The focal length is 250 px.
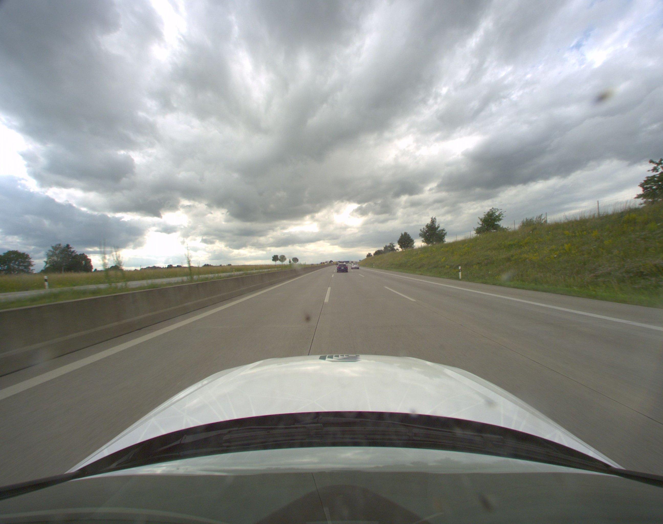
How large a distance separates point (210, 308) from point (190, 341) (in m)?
4.14

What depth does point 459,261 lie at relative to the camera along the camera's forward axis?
30752mm

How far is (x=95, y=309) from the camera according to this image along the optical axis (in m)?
5.07

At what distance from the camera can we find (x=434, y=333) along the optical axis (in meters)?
5.23

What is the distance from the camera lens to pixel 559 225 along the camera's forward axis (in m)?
24.4

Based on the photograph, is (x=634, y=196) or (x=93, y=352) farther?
(x=634, y=196)

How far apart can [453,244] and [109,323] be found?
46.1m

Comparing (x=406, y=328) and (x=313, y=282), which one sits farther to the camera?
(x=313, y=282)

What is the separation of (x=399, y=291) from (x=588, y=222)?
67.8 ft

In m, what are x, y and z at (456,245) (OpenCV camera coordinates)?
(20.15, -2.46, 41.64)

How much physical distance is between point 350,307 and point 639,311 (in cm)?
816

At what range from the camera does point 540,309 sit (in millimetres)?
7567

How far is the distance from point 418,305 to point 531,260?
1696 cm

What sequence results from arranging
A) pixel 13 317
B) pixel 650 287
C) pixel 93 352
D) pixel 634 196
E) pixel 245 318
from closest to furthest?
1. pixel 13 317
2. pixel 93 352
3. pixel 245 318
4. pixel 650 287
5. pixel 634 196

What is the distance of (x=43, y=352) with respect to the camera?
13.3ft

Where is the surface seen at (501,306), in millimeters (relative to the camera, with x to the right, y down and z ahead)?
(5395, 1465, 8102)

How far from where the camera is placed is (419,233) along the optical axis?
228 feet

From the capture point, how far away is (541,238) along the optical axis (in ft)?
77.1

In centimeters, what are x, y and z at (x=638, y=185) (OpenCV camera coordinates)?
(2495, -613, 2048)

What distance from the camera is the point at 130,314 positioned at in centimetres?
587

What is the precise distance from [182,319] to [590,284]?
18.5 meters

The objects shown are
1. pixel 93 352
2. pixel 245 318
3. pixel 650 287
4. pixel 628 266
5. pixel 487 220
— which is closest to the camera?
pixel 93 352

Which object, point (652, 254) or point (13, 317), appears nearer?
point (13, 317)
